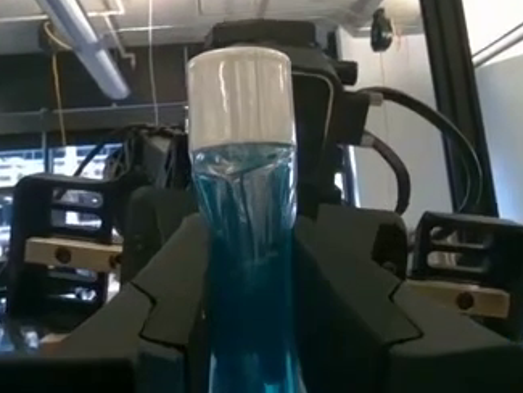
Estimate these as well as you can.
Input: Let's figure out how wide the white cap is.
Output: 20 mm
